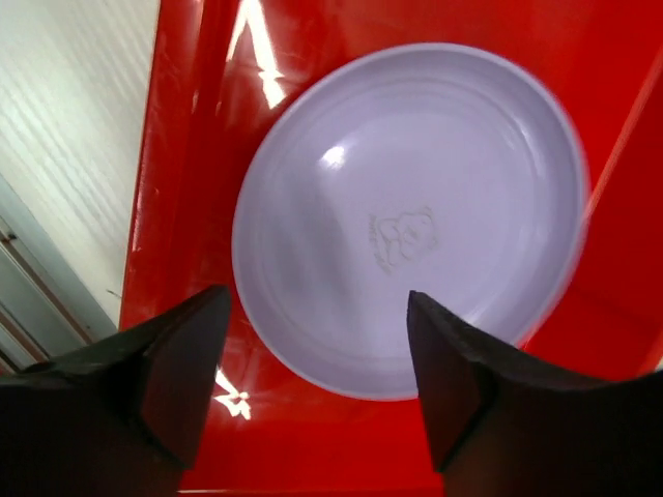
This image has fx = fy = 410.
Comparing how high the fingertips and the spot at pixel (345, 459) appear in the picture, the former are higher.
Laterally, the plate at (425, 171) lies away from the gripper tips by 2.2 in right.
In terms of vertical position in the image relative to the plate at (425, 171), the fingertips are further down.
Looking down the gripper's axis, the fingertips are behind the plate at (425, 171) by 3.5 in.
